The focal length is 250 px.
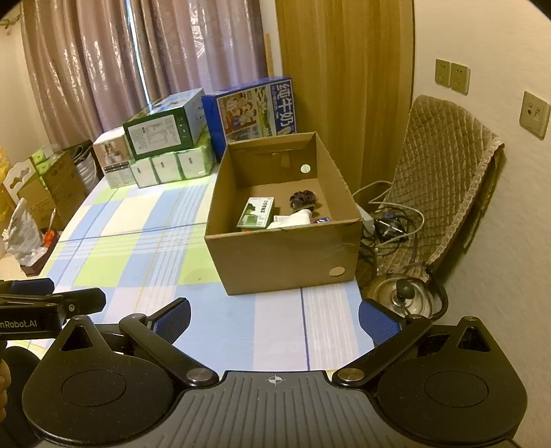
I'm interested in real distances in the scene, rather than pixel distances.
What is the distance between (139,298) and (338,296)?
355mm

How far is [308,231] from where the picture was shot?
0.33 m

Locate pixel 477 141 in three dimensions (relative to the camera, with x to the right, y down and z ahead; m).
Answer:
(0.513, -0.245, 0.468)

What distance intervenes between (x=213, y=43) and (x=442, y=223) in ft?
5.11

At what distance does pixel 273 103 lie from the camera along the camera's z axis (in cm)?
71.8

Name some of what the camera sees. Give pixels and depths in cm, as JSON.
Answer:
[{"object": "cardboard box", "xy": [286, 255], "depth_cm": 36.0}, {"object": "green packet", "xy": [255, 213], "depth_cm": 50.8}]

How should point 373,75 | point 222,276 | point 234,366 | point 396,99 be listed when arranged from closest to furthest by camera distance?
point 234,366
point 222,276
point 373,75
point 396,99

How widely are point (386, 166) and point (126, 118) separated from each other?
66.70 inches

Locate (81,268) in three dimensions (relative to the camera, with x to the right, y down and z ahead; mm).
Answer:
(-478, 73, 505)

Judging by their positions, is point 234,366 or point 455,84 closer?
point 234,366

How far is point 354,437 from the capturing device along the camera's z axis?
0.04 meters

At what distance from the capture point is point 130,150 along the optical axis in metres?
0.68

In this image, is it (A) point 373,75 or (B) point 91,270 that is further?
(A) point 373,75

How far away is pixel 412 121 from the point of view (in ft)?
2.46

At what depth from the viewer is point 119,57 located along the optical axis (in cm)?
113.8

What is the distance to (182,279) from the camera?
0.46 metres

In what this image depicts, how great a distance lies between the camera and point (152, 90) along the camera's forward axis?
134.3 cm

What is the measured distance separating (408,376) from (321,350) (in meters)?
0.30
